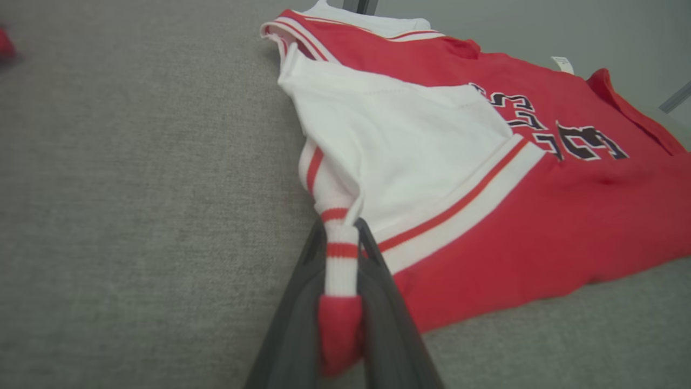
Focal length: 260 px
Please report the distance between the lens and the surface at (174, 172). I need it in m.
0.108 metres
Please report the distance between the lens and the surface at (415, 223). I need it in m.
0.112 metres
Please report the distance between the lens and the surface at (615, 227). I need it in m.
0.141 metres
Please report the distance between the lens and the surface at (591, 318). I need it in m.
0.118 metres
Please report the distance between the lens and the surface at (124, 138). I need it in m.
0.111 metres
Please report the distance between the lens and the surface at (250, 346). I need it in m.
0.084 metres
